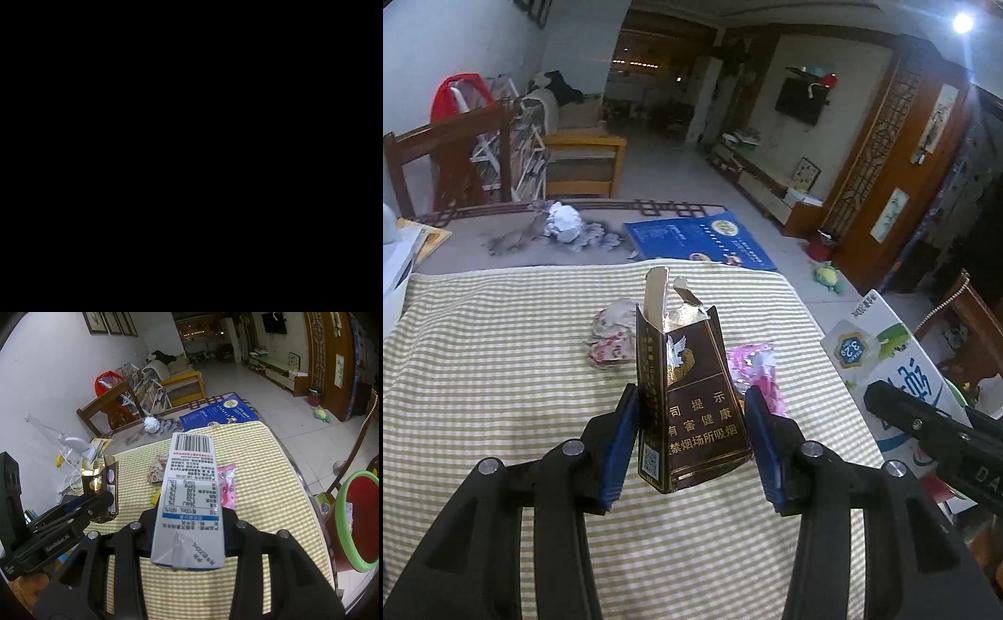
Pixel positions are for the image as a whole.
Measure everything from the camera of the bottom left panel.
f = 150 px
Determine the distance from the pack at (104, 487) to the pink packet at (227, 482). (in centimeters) 23.2 centimeters
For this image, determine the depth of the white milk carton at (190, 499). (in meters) 0.086 meters
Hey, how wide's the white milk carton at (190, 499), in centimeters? 3.8 centimeters
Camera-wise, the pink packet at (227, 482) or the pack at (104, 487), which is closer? the pack
